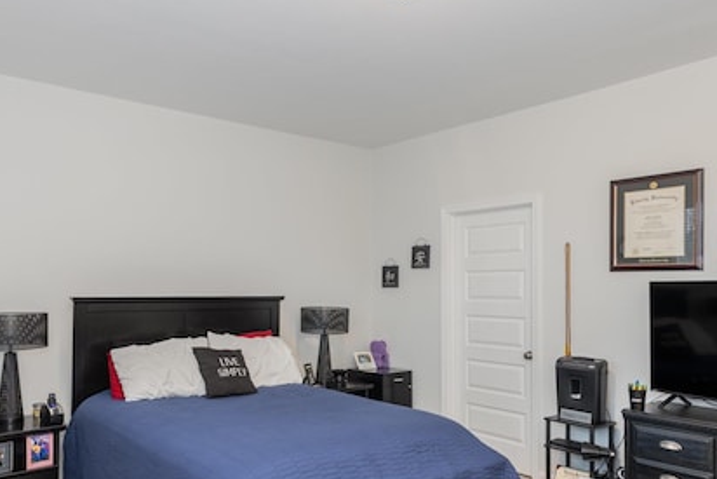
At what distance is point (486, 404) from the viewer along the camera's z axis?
4.85 metres

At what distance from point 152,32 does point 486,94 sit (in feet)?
7.29

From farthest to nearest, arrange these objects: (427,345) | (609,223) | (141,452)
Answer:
(427,345) > (609,223) > (141,452)

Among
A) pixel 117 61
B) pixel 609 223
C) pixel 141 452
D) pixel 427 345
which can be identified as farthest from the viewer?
pixel 427 345

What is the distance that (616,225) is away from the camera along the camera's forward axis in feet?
13.4

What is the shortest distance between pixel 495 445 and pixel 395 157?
2500 mm

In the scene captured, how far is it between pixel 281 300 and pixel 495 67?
2392 mm

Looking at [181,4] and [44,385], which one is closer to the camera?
[181,4]

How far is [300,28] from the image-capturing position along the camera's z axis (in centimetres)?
311

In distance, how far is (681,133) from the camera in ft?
12.6

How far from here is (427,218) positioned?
5.26 m

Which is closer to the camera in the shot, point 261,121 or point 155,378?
point 155,378

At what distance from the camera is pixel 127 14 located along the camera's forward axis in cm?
289

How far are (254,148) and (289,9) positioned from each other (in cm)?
218

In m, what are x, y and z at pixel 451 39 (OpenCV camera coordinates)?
(0.47, -1.03, 3.31)

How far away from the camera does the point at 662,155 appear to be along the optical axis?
3.92 metres

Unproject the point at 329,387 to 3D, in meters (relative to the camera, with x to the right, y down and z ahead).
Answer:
(-0.23, 1.14, 4.77)

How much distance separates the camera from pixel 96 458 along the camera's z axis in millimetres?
3215

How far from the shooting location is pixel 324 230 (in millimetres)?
5433

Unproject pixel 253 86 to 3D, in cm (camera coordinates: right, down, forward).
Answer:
(-68, -98, 398)

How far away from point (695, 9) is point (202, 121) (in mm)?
3157

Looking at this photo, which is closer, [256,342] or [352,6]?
[352,6]

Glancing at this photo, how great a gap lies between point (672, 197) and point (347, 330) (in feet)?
8.10
